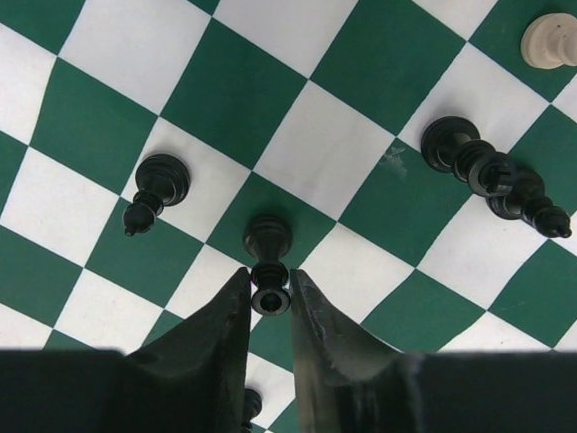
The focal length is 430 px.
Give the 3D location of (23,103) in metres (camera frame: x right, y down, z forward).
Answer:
(-0.093, -0.040, 0.148)

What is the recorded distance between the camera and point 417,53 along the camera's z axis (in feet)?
0.47

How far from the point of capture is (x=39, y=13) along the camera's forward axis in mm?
137

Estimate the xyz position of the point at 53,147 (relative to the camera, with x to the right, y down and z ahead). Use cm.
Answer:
(-8.6, -2.5, 15.4)

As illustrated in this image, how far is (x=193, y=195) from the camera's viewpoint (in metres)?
0.16

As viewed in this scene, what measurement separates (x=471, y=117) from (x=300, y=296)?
0.09 metres

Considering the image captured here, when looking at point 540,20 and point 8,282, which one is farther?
point 8,282

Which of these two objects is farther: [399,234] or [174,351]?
[399,234]

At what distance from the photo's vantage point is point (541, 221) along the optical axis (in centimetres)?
13.5

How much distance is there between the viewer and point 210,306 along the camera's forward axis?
10.3 cm

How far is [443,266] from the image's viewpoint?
17.3 centimetres

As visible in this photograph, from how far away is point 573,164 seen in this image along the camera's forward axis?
15.8 centimetres

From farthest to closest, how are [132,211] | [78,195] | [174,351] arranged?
[78,195], [132,211], [174,351]

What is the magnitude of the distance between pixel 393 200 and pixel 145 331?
11.9 centimetres

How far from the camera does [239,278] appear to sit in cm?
12.6

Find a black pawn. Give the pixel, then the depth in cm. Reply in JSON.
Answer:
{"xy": [157, 189], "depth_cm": 14.6}

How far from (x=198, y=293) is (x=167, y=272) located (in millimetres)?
16
